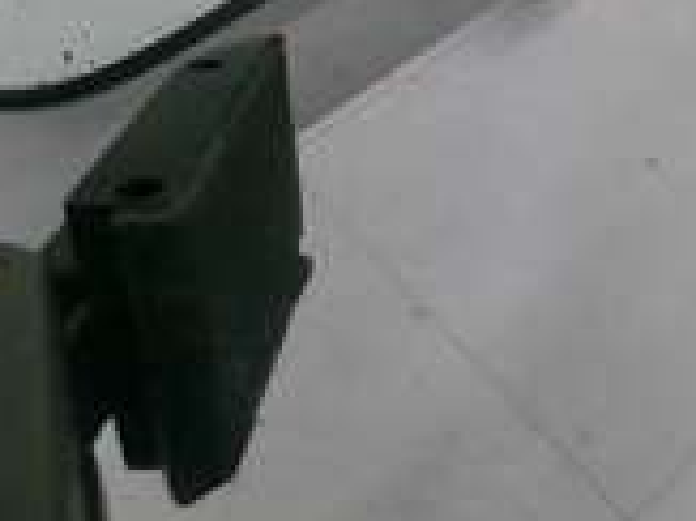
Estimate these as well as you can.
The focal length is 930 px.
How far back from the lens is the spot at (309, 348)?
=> about 16.4 centimeters
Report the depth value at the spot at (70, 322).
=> about 8.5 centimeters
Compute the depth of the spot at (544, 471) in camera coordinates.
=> about 14.8 centimeters
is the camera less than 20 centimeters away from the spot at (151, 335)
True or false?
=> true
